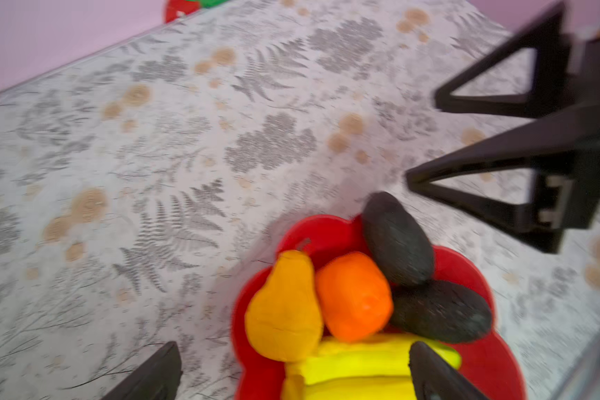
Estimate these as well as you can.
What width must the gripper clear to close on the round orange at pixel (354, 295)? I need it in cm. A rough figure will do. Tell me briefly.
The round orange at pixel (354, 295): about 7 cm.
